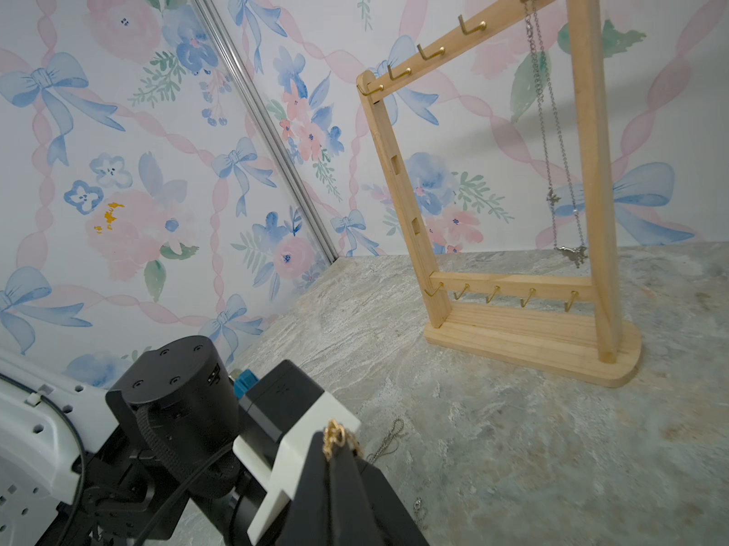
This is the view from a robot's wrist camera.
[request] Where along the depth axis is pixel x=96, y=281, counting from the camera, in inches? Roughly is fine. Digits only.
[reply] 23
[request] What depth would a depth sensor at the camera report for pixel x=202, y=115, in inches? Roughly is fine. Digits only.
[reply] 29
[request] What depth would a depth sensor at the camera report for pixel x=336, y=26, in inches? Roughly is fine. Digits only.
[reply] 23
